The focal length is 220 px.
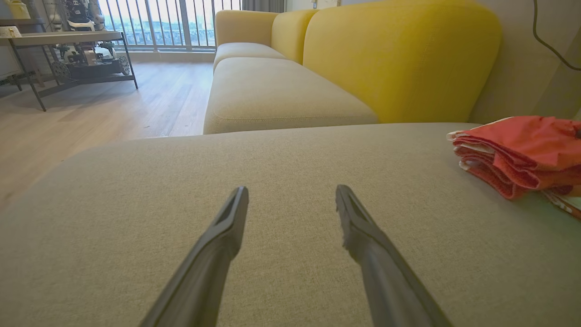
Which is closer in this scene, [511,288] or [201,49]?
[511,288]

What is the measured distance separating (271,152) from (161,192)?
0.17 metres

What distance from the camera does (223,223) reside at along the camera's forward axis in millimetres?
81

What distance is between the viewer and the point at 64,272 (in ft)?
0.61

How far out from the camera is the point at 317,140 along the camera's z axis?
0.42 metres

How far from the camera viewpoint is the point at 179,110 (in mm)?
1616

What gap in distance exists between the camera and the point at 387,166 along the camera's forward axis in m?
0.35

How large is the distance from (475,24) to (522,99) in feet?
0.88

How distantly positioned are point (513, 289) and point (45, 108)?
8.083 ft

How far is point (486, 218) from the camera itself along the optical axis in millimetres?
271

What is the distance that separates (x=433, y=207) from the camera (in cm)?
27.8

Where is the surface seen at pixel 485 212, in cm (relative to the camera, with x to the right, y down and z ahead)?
(25.4, 5.1, 27.9)

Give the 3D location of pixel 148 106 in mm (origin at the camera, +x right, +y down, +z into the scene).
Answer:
(-1066, -499, 1634)

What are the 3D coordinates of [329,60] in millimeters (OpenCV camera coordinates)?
(207, -594, 1163)

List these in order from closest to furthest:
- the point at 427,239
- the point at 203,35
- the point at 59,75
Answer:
the point at 427,239 → the point at 59,75 → the point at 203,35

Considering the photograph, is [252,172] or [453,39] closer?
[252,172]

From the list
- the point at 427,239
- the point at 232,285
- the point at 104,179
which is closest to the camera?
the point at 232,285

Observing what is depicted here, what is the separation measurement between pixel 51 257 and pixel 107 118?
1622 millimetres

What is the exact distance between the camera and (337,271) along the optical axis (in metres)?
0.20

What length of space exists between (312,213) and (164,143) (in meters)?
0.31

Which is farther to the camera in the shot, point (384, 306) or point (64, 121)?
point (64, 121)

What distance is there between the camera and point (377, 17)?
795 millimetres

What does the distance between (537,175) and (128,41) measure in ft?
14.37
